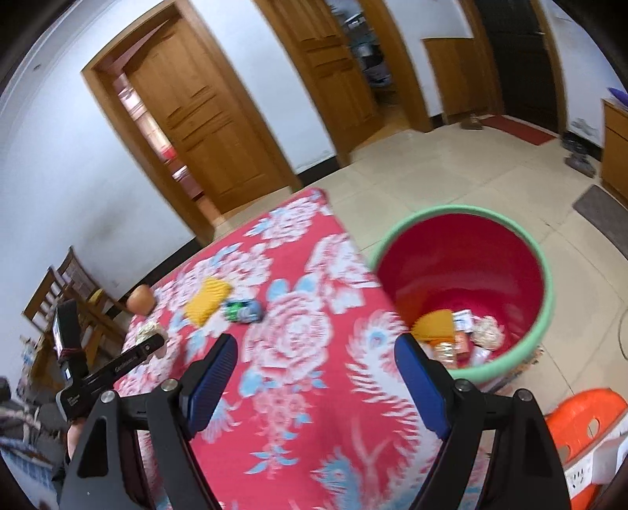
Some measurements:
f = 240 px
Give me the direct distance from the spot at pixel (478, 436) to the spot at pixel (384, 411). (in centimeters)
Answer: 13.6 centimeters or so.
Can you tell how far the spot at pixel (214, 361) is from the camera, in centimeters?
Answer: 8.7 centimeters from the camera.
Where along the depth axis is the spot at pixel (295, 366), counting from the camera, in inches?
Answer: Roughly 9.0 inches from the viewpoint.
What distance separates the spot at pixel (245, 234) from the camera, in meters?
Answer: Close to 0.470 meters.
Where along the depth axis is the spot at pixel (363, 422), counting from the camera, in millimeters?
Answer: 166 millimeters.
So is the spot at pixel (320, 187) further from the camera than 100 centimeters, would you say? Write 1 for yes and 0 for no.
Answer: 1
